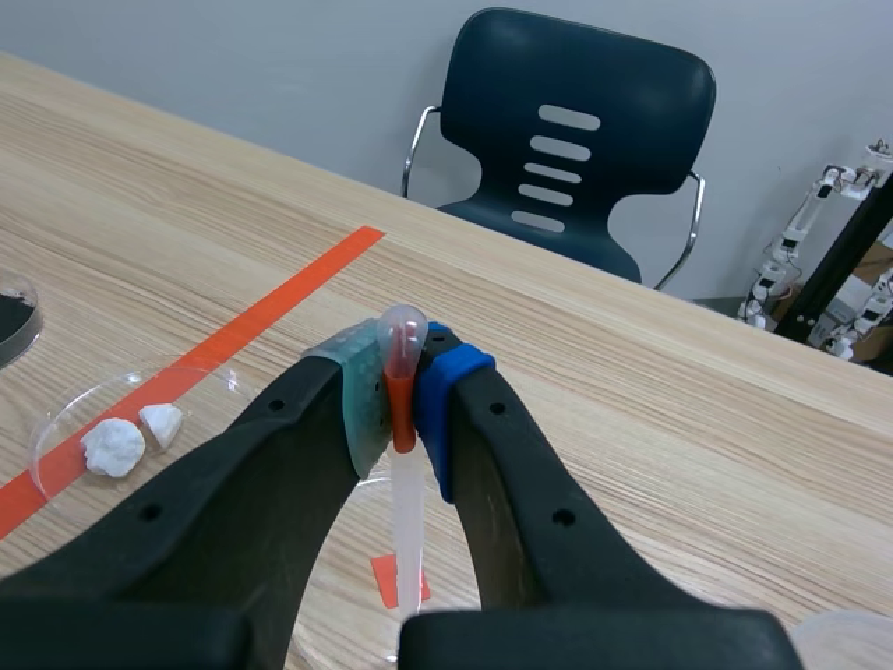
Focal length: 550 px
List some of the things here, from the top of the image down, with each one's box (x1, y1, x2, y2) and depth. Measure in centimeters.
dark blue chair: [402, 8, 716, 290], 95.6 cm
clear petri dish: [29, 357, 257, 530], 26.6 cm
white chunk: [140, 403, 183, 449], 23.8 cm
white chunk: [81, 419, 145, 477], 22.2 cm
clear petri dish: [290, 455, 480, 670], 19.9 cm

